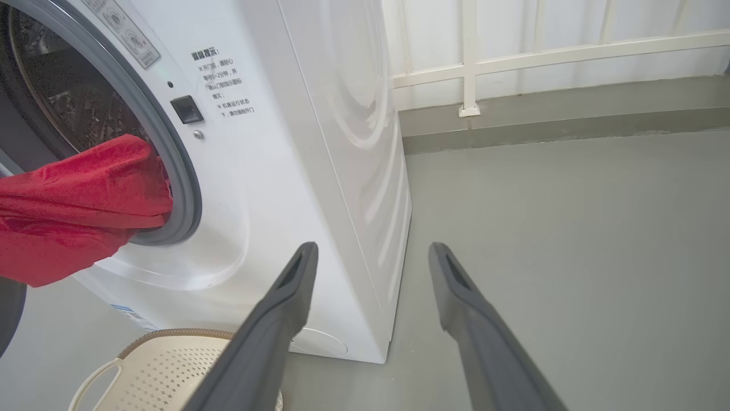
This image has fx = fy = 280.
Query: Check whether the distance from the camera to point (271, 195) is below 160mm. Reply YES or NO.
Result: NO
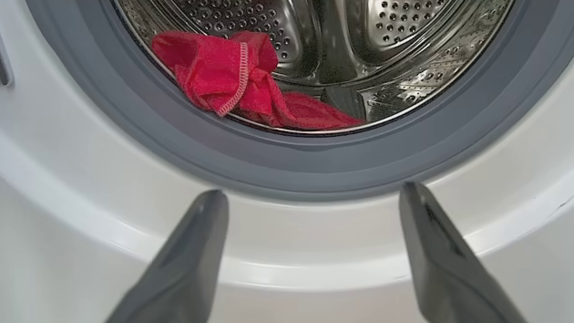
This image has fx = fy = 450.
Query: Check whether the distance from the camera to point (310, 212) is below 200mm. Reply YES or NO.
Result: NO
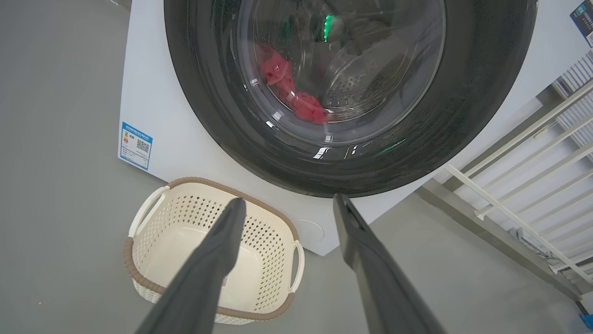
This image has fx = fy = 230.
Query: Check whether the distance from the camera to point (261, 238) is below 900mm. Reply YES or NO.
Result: YES
